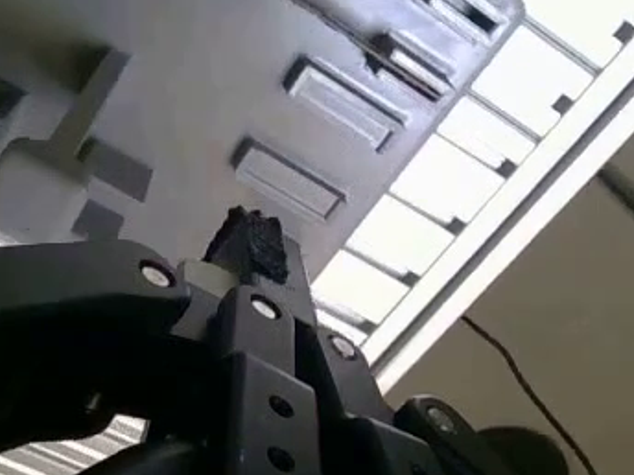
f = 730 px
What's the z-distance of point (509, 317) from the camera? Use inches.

The camera is 56.4 inches from point (509, 317).

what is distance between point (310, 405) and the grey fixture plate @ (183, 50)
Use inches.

approx 10.7 inches

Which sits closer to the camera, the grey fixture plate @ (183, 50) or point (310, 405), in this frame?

Pretty sure it's point (310, 405).

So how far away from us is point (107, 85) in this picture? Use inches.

11.5 inches.

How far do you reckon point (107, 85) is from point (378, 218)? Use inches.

Estimated: 6.5 inches.

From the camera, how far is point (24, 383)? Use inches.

Around 3.6 inches.

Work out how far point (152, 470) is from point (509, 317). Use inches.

They're about 55.6 inches apart.

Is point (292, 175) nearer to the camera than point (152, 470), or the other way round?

Point (152, 470) is closer to the camera.

